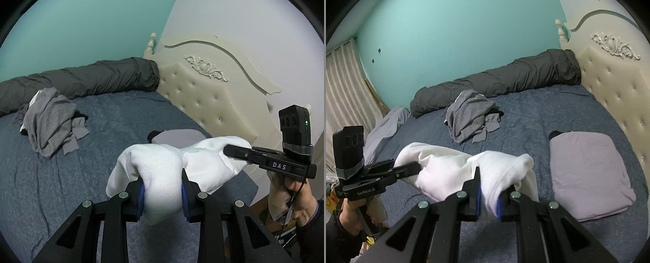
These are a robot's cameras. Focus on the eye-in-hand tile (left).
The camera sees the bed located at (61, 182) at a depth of 32 cm.
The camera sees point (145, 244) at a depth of 27 cm.
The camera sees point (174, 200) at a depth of 9 cm.
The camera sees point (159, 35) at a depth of 97 cm.
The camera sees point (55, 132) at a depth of 39 cm.
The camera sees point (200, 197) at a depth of 7 cm.
